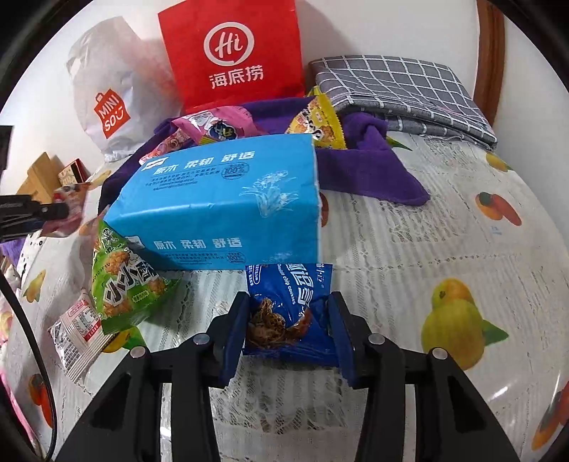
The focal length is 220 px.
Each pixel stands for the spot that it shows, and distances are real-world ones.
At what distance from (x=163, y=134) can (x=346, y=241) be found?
1.162 feet

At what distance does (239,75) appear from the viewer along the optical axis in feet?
0.922

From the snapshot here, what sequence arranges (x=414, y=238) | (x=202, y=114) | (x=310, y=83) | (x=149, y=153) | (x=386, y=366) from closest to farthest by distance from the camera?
(x=386, y=366), (x=414, y=238), (x=202, y=114), (x=149, y=153), (x=310, y=83)

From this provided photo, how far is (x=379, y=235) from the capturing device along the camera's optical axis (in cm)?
15.5

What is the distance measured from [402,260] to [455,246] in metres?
0.055

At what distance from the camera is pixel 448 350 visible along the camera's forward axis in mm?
92

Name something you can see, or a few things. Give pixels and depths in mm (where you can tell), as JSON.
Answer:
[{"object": "folded grey checked cloth", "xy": [398, 92], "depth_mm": 262}, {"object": "small white sachet", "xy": [78, 331]}, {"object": "blue chocolate chip cookie packet", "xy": [292, 284], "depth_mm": 114}, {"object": "blue tissue pack", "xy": [221, 202], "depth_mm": 107}, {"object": "green snack bag", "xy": [124, 284], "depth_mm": 102}]

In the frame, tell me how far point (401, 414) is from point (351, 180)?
174mm

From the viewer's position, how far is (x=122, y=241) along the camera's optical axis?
118 mm

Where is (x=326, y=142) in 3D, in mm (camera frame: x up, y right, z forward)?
(106, 39, 215)

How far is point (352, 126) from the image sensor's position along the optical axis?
236 millimetres

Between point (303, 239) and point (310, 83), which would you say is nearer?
point (303, 239)

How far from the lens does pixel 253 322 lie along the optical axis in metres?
0.108

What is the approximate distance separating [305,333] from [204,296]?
74 millimetres

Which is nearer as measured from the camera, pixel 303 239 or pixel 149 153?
pixel 303 239

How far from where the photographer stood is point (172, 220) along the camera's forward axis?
113 millimetres

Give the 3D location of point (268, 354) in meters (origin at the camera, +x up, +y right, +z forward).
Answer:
(-0.057, -0.011, 0.100)

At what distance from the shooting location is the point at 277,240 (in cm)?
12.1
